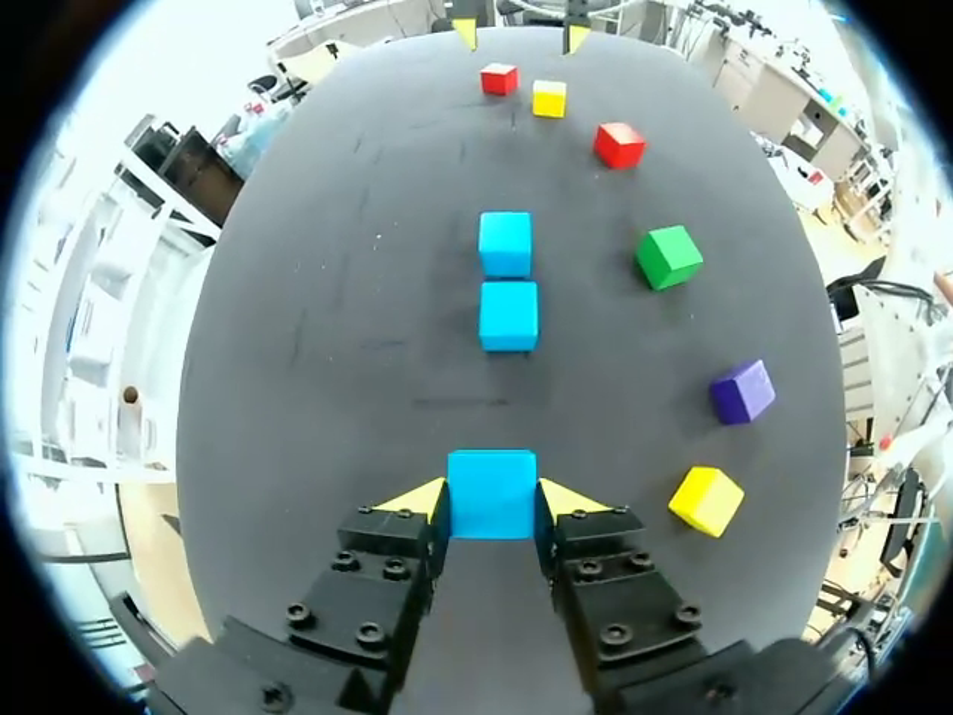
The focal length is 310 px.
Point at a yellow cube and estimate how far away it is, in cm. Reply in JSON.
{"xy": [706, 499], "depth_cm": 13.2}
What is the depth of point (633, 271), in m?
0.19
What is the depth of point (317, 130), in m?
0.27
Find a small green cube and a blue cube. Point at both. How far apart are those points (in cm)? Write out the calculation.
Small green cube: pixel (670, 256), depth ≈ 16.2 cm
Blue cube: pixel (504, 230), depth ≈ 17.4 cm
Difference in the image plane ≈ 10.4 cm
Depth difference = 17.4 − 16.2 = 1.2 cm
Distance = √(difference in the image plane² + depth difference²) = √(10.4² + 1.2²) = 10.5 cm
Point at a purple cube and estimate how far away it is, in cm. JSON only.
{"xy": [742, 393], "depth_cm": 14.1}
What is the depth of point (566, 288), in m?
0.20
